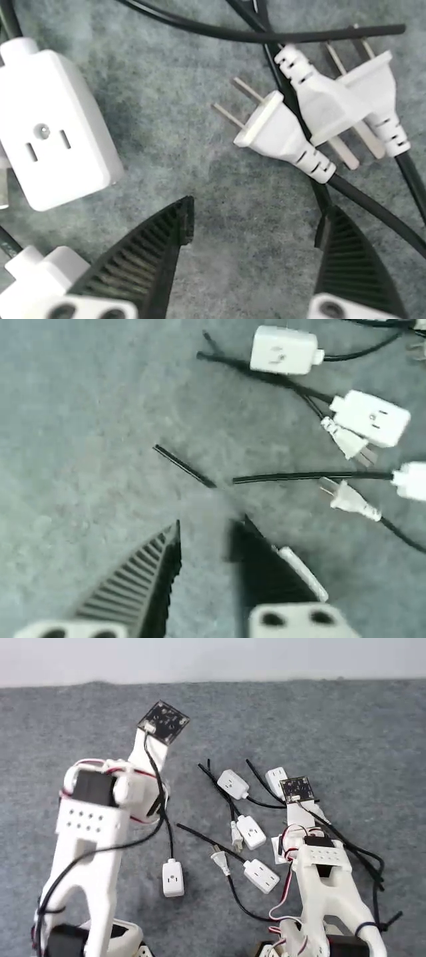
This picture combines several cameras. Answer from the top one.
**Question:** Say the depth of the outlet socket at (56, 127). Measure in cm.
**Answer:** ~10.0 cm.

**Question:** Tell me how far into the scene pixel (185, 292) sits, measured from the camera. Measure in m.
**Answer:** ~0.128 m.

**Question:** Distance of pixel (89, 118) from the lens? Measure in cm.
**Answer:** ~10.4 cm.

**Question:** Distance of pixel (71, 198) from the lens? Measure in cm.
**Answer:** ~10.4 cm.

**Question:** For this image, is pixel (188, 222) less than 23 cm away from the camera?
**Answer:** Yes.

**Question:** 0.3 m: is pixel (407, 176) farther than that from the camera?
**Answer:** No.

